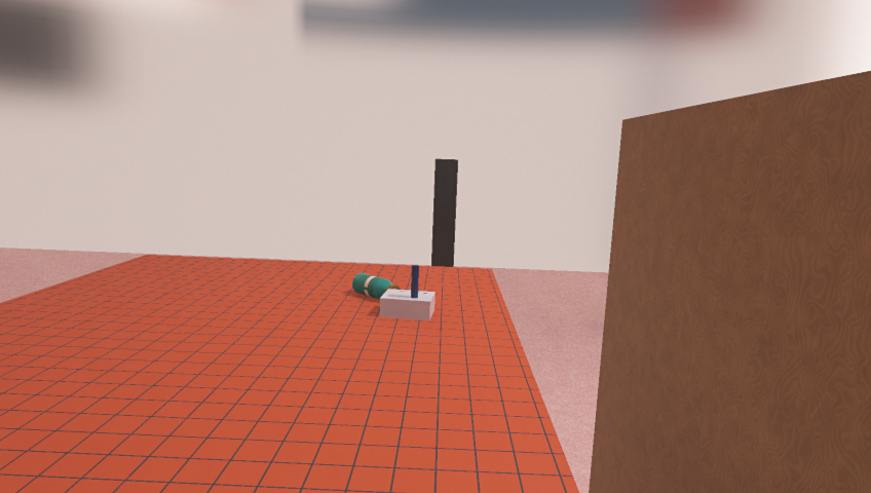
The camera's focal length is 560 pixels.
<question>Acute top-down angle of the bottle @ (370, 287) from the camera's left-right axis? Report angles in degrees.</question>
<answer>43 deg.</answer>
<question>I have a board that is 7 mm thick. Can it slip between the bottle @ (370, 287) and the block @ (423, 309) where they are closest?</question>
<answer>Yep.</answer>
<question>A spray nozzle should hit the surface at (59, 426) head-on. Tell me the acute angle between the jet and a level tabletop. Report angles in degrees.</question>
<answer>90 deg.</answer>
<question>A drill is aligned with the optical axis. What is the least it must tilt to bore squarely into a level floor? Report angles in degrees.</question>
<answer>81 deg.</answer>
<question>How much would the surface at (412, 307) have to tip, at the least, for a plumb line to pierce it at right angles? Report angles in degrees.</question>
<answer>90 deg.</answer>
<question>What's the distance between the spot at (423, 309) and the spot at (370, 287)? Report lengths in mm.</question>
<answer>168 mm.</answer>
